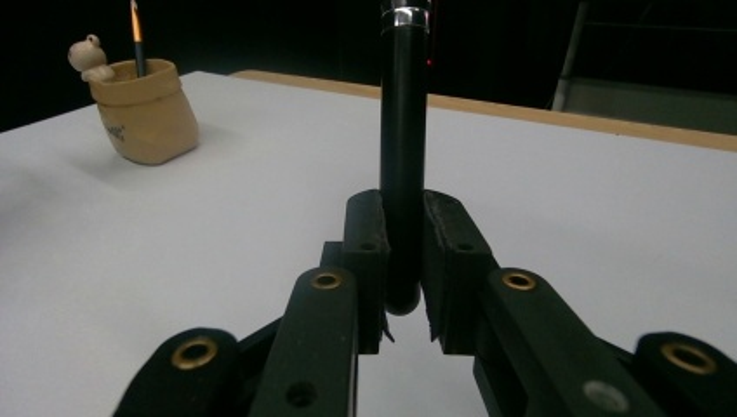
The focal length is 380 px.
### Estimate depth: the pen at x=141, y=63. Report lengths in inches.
approx. 13.6 in

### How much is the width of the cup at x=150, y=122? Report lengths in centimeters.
approx. 7.4 cm

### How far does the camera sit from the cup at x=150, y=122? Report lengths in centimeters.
approx. 32.3 cm

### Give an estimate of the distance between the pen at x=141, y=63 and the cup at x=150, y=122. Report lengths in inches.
approx. 2.7 in

